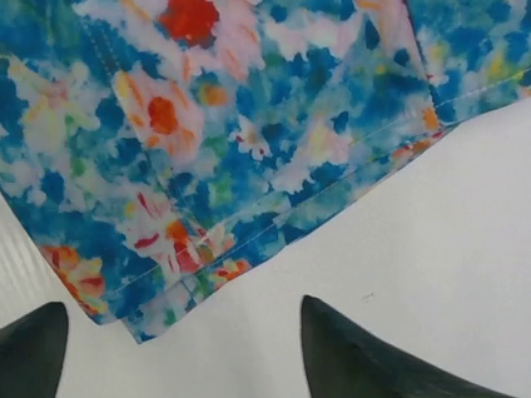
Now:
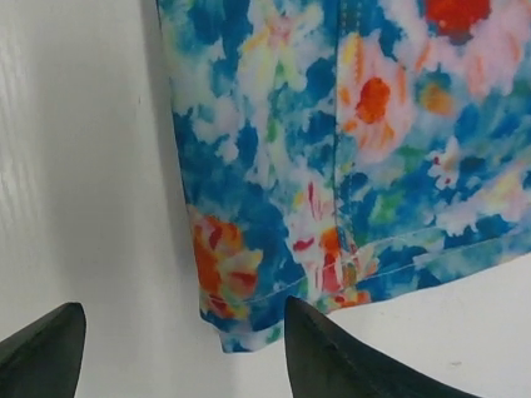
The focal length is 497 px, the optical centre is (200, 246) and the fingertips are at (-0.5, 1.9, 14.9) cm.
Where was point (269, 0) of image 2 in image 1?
[35, 75]
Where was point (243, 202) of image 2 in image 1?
[66, 227]
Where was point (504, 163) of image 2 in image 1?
[302, 121]
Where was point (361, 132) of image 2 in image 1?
[165, 142]
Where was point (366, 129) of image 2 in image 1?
[168, 138]
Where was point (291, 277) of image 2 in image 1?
[140, 269]
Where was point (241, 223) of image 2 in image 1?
[71, 243]
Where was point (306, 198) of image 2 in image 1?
[138, 205]
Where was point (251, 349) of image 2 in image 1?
[155, 335]
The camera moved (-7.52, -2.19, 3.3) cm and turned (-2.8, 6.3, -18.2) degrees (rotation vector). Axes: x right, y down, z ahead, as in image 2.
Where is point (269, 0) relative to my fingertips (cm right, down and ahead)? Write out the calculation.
Same point in image 1: (35, 75)
Lens distortion: small
With the camera's turn undone = (35, 75) rotated by (2.8, -6.3, 18.2) degrees = (39, -14)
Disparity in x = 39 − 269 = -230 px
Pixels from centre = 39 − 200 = -161 px
Depth = (focal length × move right − pixels from centre × move ahead) ÷ disparity = (497 × (-7.52) − (-161) × 3.3) ÷ (-230) = (-3737.44 − (-531.3)) ÷ (-230) = -3206.14 ÷ (-230) = 13.9 cm
Right of the camera = (x − centre x) × depth ÷ focal length = (269 − 200) × 13.9 ÷ 497 = 1.9 cm
Down from the camera = (y − centre y) × depth ÷ focal length = (0 − 246) × 13.9 ÷ 497 = -6.9 cm
Offset = (right, down, depth) − fingertips = (1.9, -6.9, 13.9) − (-0.5, 1.9, 14.9) = (2.4, -8.8, -1.0) cm
Would the fingertips close on that exact spot? no
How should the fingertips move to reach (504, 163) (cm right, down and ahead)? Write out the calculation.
Same point in image 1: (302, 121)
Lens distortion: small
With the camera's turn undone = (302, 121) rotated by (2.8, -6.3, 18.2) degrees = (285, 128)
Disparity in x = 285 − 504 = -219 px
Pixels from centre = 285 − 200 = 85 px
Depth = (focal length × move right − pixels from centre × move ahead) ÷ disparity = (497 × (-7.52) − 85 × 3.3) ÷ (-219) = (-3737.44 − 280.5) ÷ (-219) = -4017.94 ÷ (-219) = 18.3 cm
Right of the camera = (x − centre x) × depth ÷ focal length = (504 − 200) × 18.3 ÷ 497 = 11.2 cm
Down from the camera = (y − centre y) × depth ÷ focal length = (163 − 246) × 18.3 ÷ 497 = -3.1 cm
Offset = (right, down, depth) − fingertips = (11.2, -3.1, 18.3) − (-0.5, 1.9, 14.9) = (11.7, -5.0, 3.4) cm
Would the fingertips close on that exact spot? no
